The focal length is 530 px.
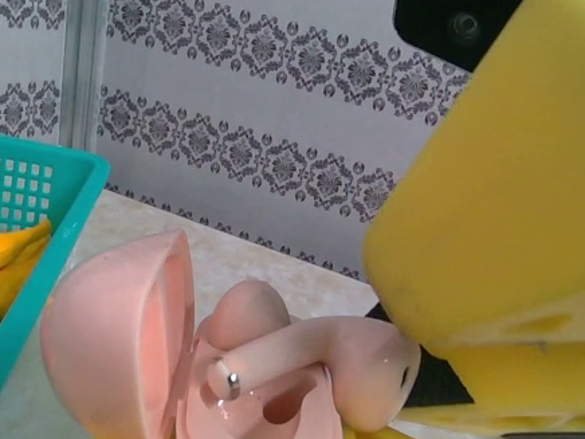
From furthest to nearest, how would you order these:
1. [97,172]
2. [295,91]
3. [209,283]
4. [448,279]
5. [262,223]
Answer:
1. [262,223]
2. [295,91]
3. [209,283]
4. [97,172]
5. [448,279]

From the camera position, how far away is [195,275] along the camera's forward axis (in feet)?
1.671

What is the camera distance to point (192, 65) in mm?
660

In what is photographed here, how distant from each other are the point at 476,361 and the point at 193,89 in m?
0.629

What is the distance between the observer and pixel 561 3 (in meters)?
0.053

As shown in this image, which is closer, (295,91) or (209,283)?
(209,283)

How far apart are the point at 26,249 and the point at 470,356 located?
0.370m

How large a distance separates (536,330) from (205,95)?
64.7 centimetres

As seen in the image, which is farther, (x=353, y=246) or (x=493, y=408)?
(x=353, y=246)

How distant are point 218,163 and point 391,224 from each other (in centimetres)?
64.0

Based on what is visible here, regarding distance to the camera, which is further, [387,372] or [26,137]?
[26,137]

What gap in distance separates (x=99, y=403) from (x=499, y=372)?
0.064 meters

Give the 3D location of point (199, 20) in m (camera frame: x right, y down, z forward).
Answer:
(-0.113, -0.239, 0.642)

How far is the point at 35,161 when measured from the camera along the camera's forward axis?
429mm

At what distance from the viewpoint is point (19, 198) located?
431mm

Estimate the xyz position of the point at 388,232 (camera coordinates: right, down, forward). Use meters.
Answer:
(0.011, 0.002, 0.063)

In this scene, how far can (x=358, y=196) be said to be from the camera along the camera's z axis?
659 mm

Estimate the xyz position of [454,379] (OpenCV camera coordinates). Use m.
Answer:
(0.027, 0.027, 0.089)

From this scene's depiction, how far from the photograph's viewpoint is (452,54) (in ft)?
0.484

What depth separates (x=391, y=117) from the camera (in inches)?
24.13

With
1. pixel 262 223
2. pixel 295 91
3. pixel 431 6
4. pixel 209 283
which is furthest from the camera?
pixel 262 223

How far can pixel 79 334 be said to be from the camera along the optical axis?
0.058m

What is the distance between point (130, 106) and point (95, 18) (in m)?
0.116
